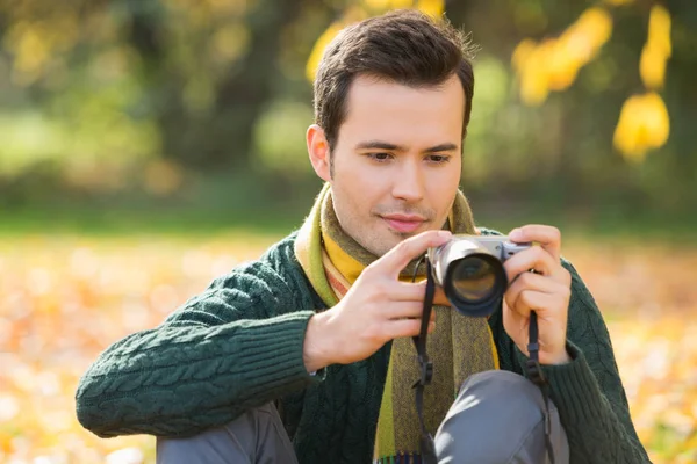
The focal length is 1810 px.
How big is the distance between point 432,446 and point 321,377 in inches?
15.3

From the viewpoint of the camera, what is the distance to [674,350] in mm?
9977

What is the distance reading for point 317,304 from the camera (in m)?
4.82

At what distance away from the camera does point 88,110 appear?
3352cm

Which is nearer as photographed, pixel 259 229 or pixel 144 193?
pixel 259 229

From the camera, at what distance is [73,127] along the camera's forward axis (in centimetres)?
3360

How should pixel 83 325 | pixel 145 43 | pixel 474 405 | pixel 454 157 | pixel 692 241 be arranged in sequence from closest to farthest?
pixel 474 405
pixel 454 157
pixel 83 325
pixel 692 241
pixel 145 43

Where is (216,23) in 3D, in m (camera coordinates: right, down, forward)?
(-1.85, -2.93, 25.47)

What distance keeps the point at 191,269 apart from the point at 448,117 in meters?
11.6

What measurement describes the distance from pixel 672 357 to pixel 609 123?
11.8m

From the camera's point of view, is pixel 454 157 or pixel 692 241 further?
pixel 692 241

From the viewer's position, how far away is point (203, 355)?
4080 millimetres

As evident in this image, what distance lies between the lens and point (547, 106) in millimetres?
25355

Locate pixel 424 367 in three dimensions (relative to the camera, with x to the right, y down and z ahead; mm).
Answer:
(164, 291, 3903)

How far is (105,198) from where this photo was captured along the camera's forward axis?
26324mm

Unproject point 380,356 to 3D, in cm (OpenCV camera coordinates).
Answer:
(8, 33, 480)

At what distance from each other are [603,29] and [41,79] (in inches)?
960

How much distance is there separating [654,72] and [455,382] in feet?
12.3

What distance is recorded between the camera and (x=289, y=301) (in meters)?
4.76

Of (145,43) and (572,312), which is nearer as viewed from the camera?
(572,312)

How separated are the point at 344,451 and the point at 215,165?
22240mm

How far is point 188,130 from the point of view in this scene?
1049 inches

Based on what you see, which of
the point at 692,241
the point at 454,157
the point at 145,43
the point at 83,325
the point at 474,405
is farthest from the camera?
the point at 145,43
